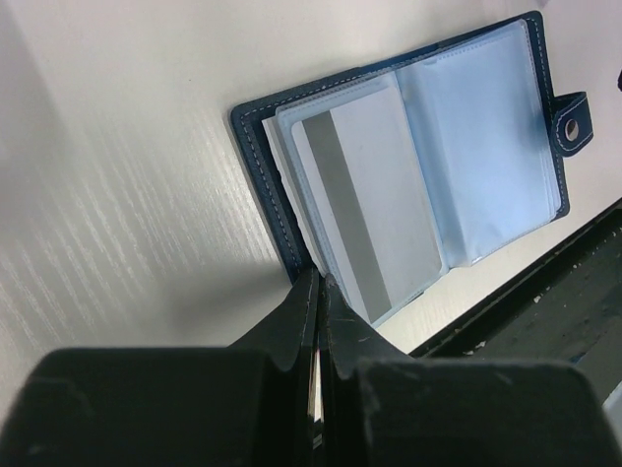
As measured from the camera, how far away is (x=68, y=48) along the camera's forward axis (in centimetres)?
10.9

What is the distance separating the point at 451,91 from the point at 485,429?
0.521 feet

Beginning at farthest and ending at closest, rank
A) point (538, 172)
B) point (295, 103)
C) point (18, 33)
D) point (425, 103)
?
1. point (538, 172)
2. point (425, 103)
3. point (295, 103)
4. point (18, 33)

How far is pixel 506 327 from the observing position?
22.2 cm

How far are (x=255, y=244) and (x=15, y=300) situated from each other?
0.073 metres

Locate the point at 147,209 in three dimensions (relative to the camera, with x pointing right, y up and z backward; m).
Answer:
(-0.052, 0.008, -0.123)

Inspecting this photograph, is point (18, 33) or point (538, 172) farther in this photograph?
point (538, 172)

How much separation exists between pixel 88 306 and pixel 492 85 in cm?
18.1

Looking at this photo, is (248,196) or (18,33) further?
(248,196)

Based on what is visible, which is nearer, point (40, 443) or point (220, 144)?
point (40, 443)

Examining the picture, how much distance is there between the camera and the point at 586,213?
0.853ft

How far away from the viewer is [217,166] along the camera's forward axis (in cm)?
13.3

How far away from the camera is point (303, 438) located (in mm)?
67

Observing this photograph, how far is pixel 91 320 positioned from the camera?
0.118 m

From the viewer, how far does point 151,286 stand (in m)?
0.126

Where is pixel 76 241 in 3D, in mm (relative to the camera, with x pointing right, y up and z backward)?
(-70, -2, -114)

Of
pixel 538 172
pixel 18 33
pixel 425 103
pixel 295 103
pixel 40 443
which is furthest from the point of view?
pixel 538 172

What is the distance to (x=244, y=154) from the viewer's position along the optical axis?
0.446 ft

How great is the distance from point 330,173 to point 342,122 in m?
0.019

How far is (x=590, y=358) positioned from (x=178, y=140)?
0.303 metres

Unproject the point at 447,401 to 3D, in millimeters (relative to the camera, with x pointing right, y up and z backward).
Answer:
(11, -14, -31)

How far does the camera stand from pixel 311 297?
0.376 ft

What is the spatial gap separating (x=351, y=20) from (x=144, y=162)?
0.099 meters
